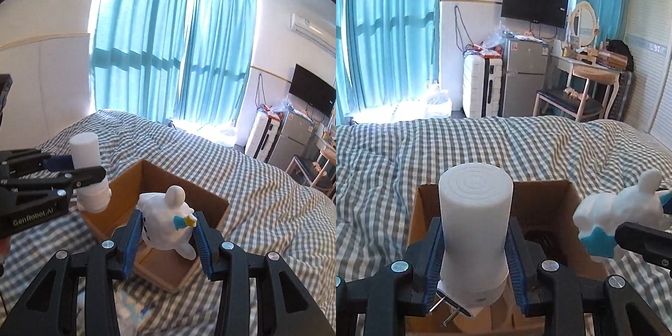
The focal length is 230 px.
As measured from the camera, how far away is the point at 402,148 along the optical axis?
484mm

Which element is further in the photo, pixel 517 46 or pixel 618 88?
pixel 618 88

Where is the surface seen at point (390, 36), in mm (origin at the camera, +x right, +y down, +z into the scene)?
(-1037, -1275, 1701)

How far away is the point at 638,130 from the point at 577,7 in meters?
1.61

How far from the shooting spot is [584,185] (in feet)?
1.53

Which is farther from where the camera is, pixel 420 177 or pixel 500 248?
pixel 420 177

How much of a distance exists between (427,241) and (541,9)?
2.45 metres

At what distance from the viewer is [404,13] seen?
1.63 meters

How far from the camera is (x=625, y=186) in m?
0.48

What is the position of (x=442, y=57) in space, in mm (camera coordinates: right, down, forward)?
(-574, -1078, 1974)

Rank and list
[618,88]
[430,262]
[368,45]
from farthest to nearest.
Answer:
[618,88], [368,45], [430,262]

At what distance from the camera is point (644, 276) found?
0.870 ft

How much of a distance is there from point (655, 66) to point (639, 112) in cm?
62.6

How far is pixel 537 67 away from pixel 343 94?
1.77m

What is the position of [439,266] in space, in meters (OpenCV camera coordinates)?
(-0.026, 0.042, 0.087)

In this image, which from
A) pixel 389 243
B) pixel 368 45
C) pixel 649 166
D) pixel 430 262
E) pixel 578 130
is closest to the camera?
pixel 430 262

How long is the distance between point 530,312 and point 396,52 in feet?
7.74

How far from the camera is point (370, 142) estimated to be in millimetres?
503

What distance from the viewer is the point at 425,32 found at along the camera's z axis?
1.83 m

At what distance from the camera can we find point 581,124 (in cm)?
70.8

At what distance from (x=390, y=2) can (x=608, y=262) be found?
2385mm

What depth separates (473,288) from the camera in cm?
10.9

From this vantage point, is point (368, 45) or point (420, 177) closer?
point (420, 177)
